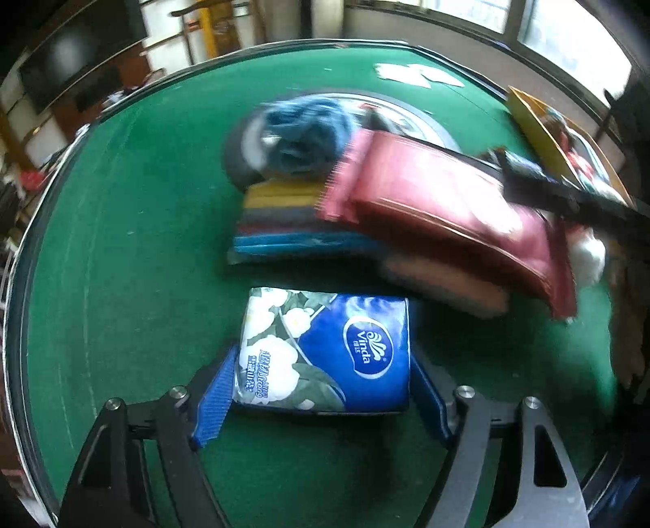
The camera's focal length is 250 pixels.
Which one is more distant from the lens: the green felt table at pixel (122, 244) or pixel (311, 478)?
The green felt table at pixel (122, 244)
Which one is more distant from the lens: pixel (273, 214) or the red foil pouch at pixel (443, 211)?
Pixel (273, 214)
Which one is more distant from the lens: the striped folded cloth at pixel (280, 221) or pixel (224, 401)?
The striped folded cloth at pixel (280, 221)
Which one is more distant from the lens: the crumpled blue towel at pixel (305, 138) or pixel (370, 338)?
The crumpled blue towel at pixel (305, 138)
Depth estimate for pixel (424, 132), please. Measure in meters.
0.202 meters
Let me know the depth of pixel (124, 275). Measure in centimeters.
13.2 centimeters
